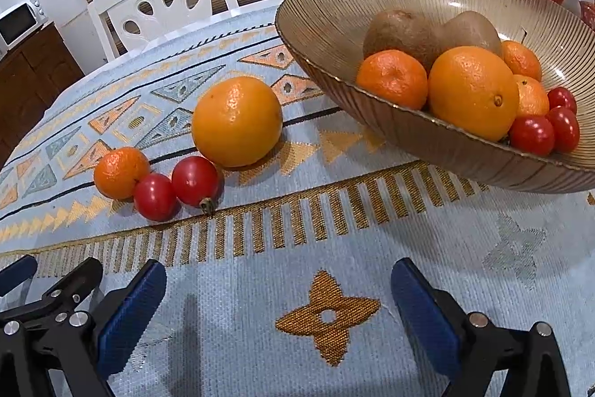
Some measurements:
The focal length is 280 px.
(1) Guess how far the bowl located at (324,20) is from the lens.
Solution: approximately 0.191 meters
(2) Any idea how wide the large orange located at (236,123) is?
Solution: approximately 0.053 meters
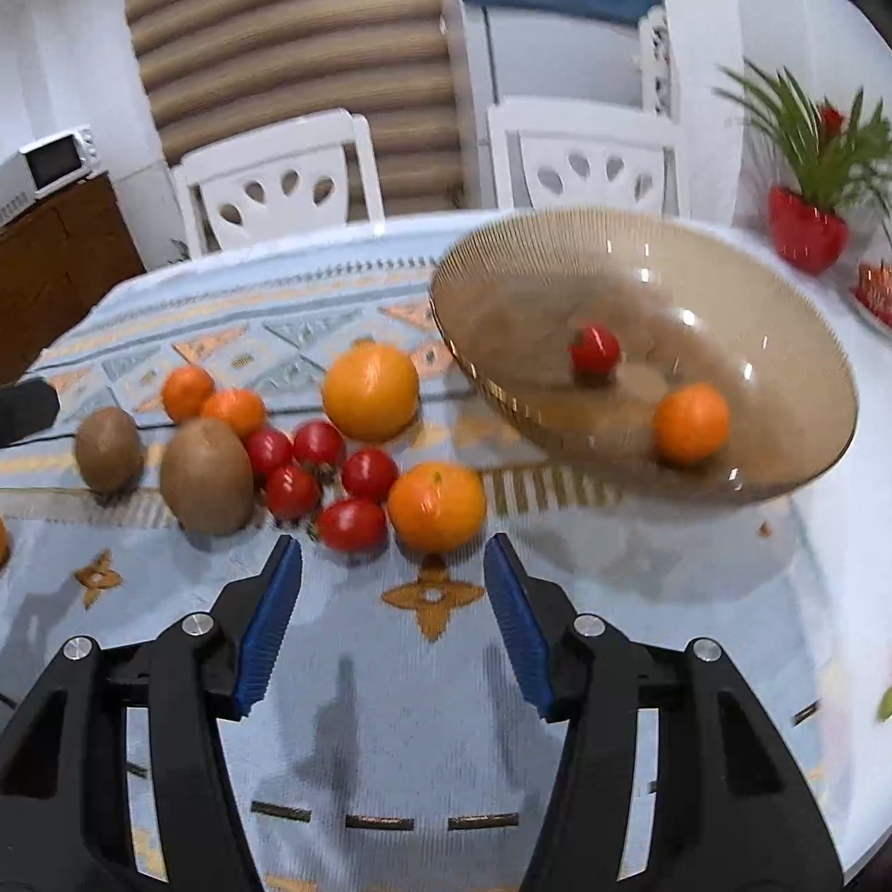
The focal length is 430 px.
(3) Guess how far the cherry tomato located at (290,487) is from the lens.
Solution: approximately 0.209 meters
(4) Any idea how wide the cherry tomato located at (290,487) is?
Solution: approximately 0.028 meters
